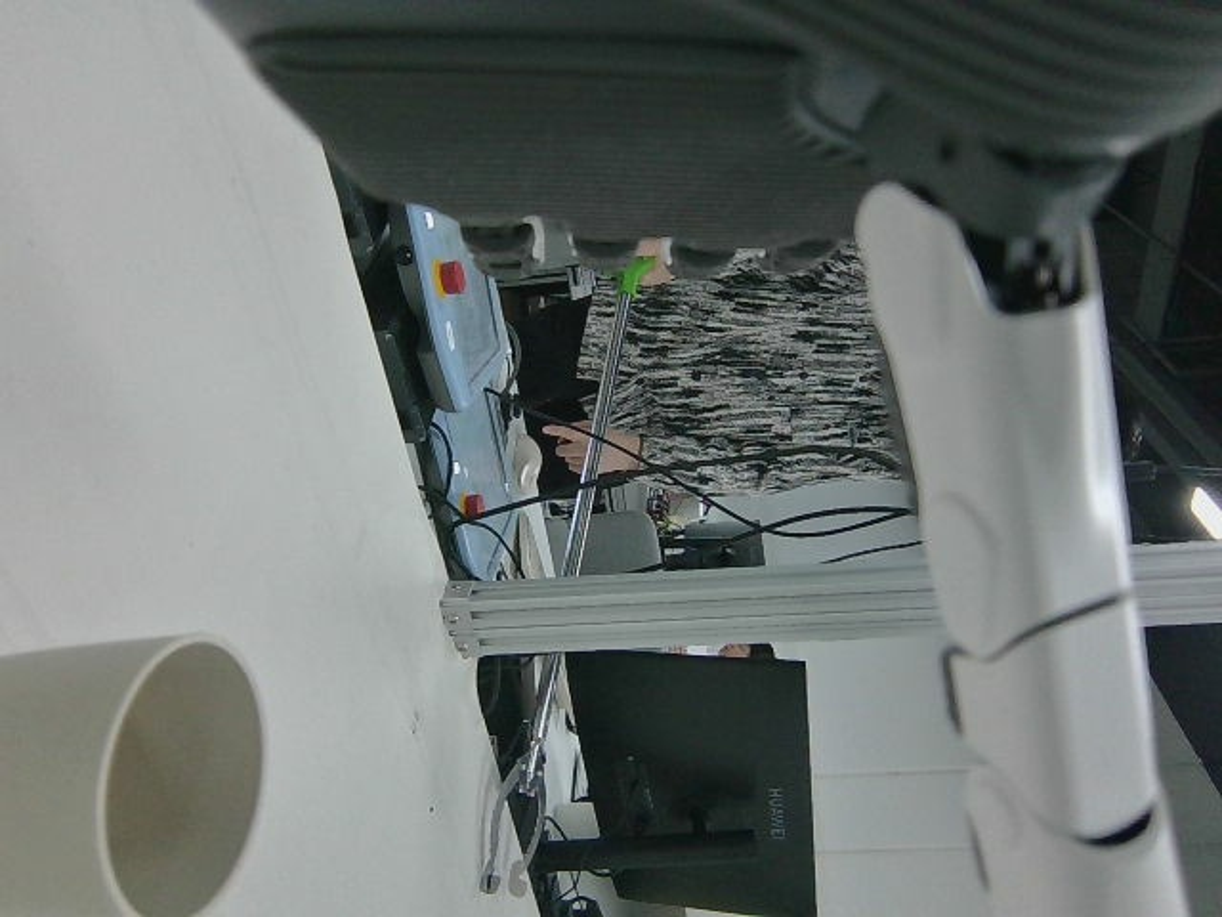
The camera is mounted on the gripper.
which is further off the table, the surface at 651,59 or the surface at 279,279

the surface at 651,59

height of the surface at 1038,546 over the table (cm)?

29.3 centimeters

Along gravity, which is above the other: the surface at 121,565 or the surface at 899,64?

the surface at 899,64

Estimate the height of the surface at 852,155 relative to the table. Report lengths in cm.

27.0 centimeters

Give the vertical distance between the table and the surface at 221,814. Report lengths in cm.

9.8 centimeters

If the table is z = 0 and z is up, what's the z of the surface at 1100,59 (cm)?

28.3 centimeters

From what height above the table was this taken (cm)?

25.9 centimeters

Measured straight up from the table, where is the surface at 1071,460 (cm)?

29.6 centimeters

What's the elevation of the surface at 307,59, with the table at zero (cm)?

22.4 centimeters

